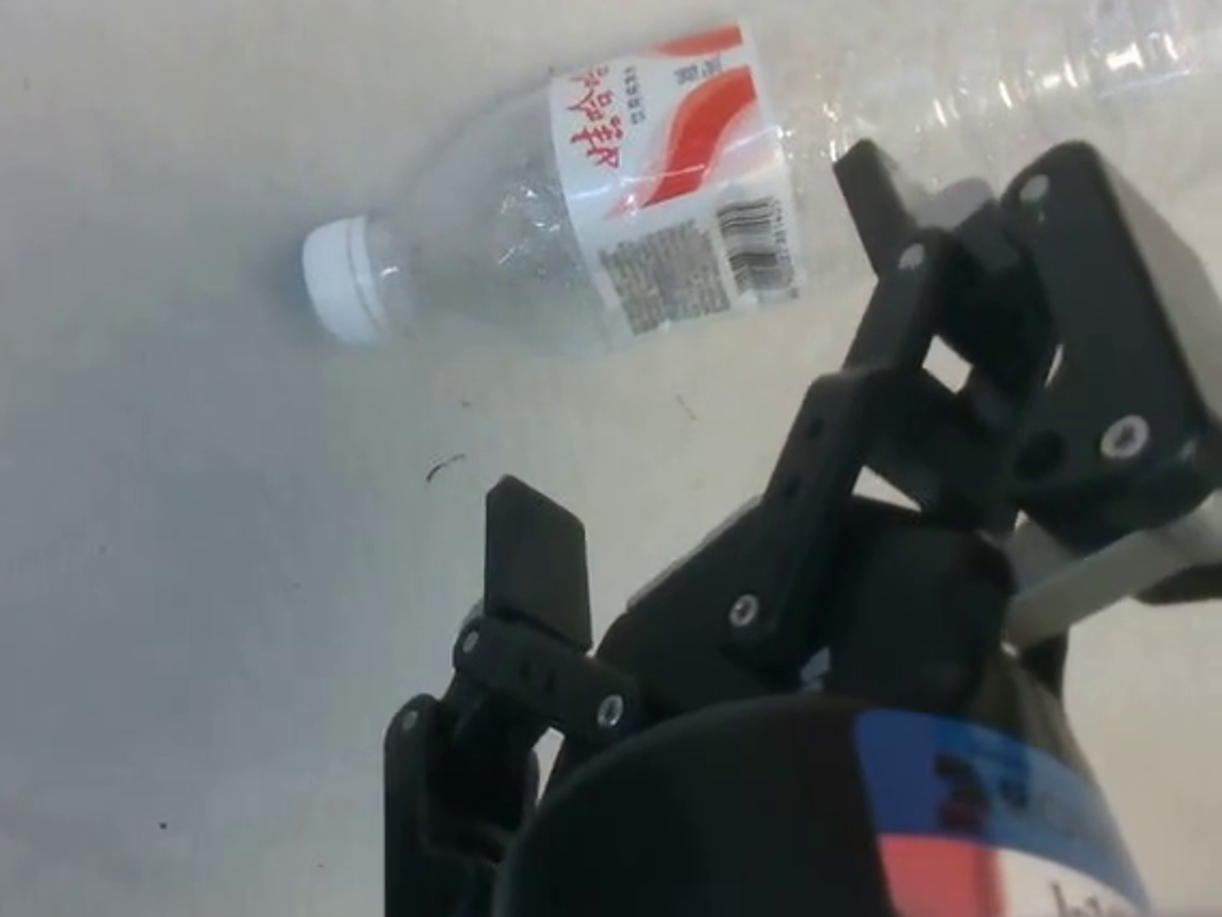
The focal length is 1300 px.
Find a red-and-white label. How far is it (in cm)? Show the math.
Location: (665, 130)
Opposite edges: (644, 52), (710, 313)
Size in the image = sqrt((710 - 644)**2 + (313 - 52)**2) = 269 px
Actual size ~ 6.1 cm
Distance from the camera = focal length * actual size / size in the image = 1300 * 6.1 / 269 = 29.5 cm
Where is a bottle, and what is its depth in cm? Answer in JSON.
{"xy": [646, 194], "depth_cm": 29.0}
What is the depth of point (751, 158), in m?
0.284
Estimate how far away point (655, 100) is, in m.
0.293
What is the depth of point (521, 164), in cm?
30.2
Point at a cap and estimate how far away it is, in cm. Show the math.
Location: (345, 291)
Opposite edges: (329, 225), (356, 342)
Size in the image = sqrt((356 - 329)**2 + (342 - 225)**2) = 120 px
Actual size ~ 3.0 cm
Distance from the camera = focal length * actual size / size in the image = 1300 * 3.0 / 120 = 32.5 cm
